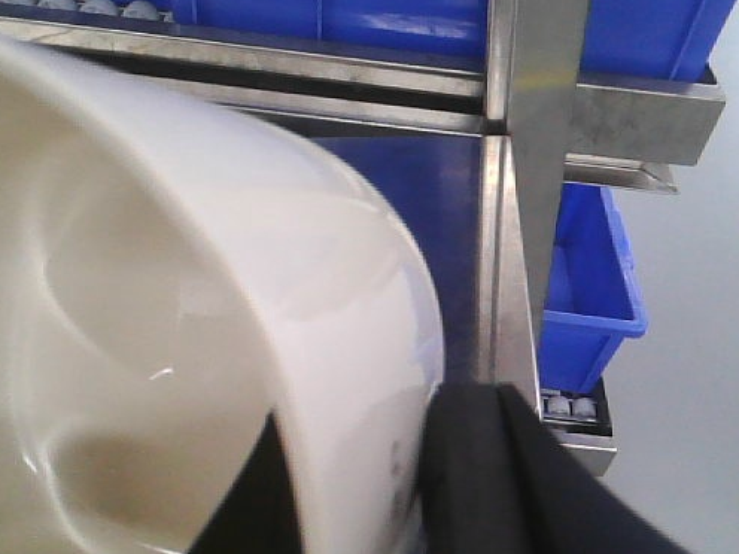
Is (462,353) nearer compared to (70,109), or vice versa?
(70,109)

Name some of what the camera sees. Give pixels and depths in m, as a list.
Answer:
- smaller blue bin (589, 294): 1.069 m
- white bin (185, 353): 0.164 m

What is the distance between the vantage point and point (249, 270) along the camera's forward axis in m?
0.08

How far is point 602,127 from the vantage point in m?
0.57

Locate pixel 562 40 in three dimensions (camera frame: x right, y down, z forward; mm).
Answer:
(127, -156, 475)

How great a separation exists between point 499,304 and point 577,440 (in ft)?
2.15

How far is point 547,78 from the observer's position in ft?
1.63

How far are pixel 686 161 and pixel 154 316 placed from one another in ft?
1.76

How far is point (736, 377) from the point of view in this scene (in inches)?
49.11

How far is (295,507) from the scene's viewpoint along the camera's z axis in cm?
8.2

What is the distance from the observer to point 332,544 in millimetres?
82

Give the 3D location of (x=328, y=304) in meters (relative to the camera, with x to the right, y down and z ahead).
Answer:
(-0.005, 0.003, 0.089)

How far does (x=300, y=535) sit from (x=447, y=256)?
1.190 feet

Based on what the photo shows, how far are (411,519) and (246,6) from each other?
1.757 feet

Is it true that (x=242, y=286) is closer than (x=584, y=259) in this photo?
Yes

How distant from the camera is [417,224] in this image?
466mm

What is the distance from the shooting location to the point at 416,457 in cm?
10.4

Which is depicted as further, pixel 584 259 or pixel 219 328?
pixel 584 259
